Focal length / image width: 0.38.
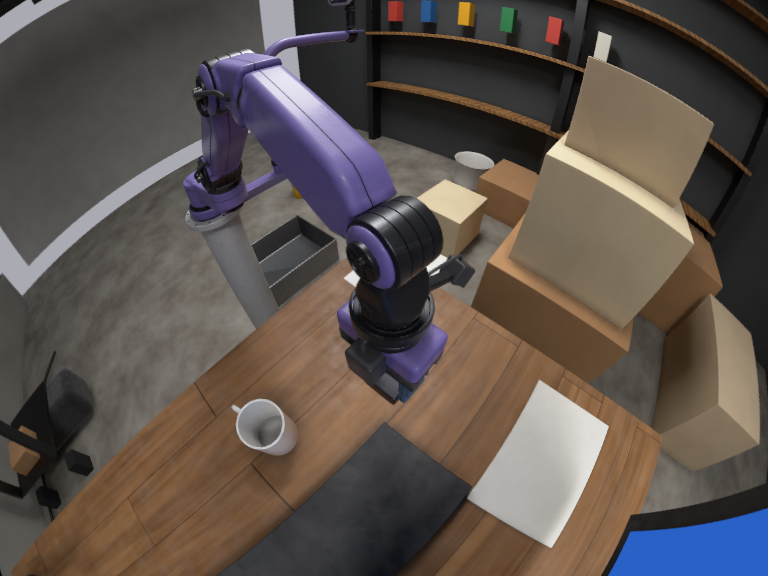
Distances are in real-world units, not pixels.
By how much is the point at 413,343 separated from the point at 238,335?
1562 millimetres

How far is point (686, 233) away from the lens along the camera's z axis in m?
0.55

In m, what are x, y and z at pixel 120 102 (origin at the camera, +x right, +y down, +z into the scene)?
(-3.753, -2.642, 2.300)

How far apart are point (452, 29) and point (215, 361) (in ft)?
10.49

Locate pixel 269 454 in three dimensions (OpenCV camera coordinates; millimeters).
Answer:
(-219, 318, 465)

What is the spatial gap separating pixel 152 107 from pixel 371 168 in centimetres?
505.9

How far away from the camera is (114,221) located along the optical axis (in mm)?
2382

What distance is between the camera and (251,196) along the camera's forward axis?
72.5cm

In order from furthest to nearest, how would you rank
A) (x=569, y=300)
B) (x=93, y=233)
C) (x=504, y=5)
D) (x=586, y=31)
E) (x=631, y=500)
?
(x=93, y=233)
(x=504, y=5)
(x=586, y=31)
(x=569, y=300)
(x=631, y=500)

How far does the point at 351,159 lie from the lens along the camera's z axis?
0.16 meters

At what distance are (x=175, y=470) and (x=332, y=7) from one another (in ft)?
13.77

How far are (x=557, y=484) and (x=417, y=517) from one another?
0.941ft

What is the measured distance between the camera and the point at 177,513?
1.158 feet

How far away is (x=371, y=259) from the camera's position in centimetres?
15.9

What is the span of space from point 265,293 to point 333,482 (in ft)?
2.10

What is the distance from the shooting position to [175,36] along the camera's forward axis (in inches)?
90.83

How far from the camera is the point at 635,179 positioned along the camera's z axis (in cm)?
70.0

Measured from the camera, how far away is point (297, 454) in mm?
470

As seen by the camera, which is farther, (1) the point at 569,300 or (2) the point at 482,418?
(1) the point at 569,300

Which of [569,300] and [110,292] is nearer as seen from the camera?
[569,300]

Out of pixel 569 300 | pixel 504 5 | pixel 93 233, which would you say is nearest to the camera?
pixel 569 300

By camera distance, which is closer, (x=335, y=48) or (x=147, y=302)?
(x=147, y=302)

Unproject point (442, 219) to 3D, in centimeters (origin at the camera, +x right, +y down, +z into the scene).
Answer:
(35.4, -41.4, 170.4)
